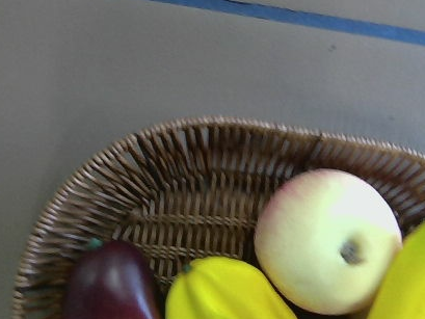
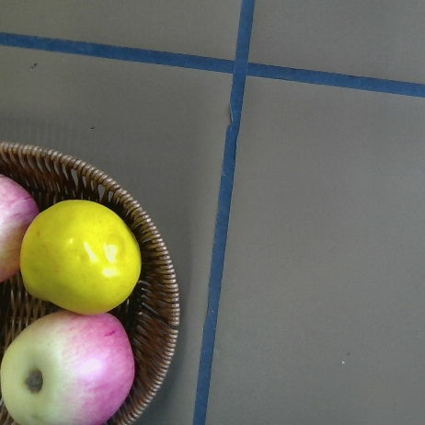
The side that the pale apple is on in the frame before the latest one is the right.
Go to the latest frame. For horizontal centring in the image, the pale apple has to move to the right.
